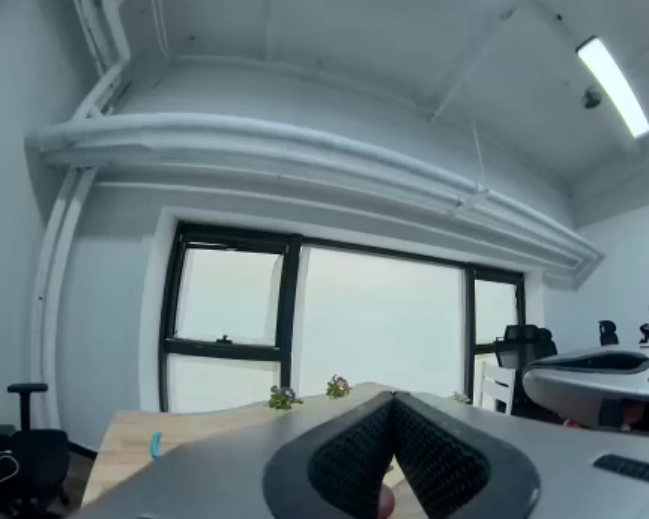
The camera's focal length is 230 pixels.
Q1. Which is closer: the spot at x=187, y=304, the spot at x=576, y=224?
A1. The spot at x=187, y=304

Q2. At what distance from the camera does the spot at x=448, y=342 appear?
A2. 1.79 m

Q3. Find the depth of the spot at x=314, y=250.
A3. 1.83 m

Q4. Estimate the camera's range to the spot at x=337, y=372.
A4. 1.62 m

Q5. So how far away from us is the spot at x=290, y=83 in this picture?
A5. 1.72 m

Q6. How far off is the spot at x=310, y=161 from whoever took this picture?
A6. 1.27 m

